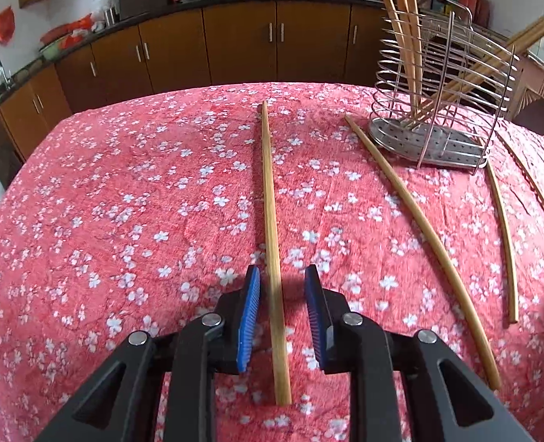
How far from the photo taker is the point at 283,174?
0.588ft

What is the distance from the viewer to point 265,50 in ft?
3.47

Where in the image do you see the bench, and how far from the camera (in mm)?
(123, 212), 163 mm

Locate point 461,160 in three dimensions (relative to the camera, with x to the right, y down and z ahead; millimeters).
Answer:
(184, -58, 182)

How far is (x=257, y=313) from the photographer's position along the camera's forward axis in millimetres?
118

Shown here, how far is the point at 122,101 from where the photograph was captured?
1.23 metres

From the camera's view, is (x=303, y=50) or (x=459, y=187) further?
(x=303, y=50)

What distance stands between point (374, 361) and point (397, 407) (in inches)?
0.68

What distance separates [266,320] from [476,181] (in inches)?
8.82

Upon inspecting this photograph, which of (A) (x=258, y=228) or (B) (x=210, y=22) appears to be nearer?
(A) (x=258, y=228)

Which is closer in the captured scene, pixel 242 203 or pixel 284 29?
pixel 242 203

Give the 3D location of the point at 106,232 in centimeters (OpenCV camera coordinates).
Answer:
(-12.1, 1.0, 15.1)

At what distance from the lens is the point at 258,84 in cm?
28.8

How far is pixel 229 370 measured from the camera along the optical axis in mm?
66

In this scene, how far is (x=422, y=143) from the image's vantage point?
20.0 centimetres

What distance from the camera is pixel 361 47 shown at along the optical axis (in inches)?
39.49

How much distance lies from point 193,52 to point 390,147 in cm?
130.9

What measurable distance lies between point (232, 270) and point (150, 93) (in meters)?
1.53
